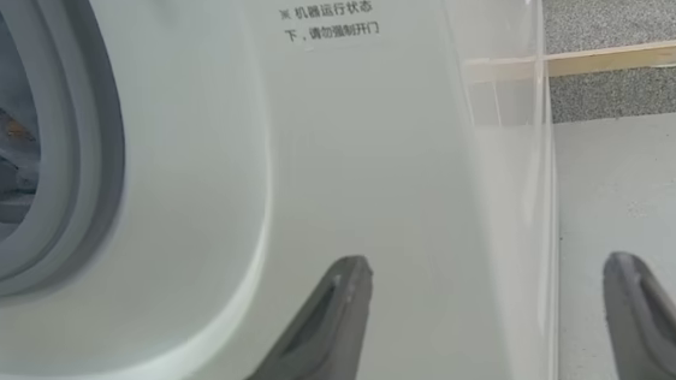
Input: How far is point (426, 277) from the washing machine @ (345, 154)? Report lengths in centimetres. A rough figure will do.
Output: ~7 centimetres
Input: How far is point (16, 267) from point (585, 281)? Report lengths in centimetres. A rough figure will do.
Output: ~52 centimetres
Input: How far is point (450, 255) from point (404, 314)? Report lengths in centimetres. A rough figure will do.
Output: ~4 centimetres
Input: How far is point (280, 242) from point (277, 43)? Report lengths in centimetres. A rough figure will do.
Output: ~9 centimetres
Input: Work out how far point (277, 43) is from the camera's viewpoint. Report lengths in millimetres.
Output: It's 198 millimetres away.
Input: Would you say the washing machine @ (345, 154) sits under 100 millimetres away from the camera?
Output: Nope
